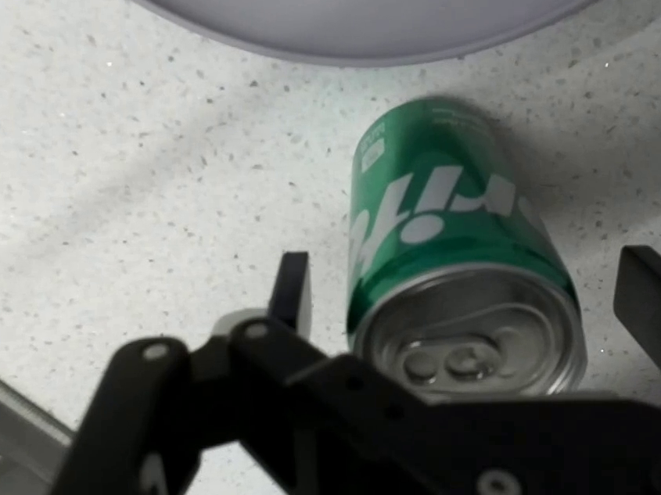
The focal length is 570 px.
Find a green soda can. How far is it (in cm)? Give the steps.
Location: (464, 312)
Edges: (349, 264), (548, 238)
Size in pixels = √((548 - 349)² + (264 - 238)²) = 201 px
Real size ≈ 5.1 cm
Depth = focal length · real size / size in pixels = 570 · 5.1 / 201 = 14.5 cm
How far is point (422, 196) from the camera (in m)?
0.151
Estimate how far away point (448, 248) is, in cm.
13.3
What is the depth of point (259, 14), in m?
0.189
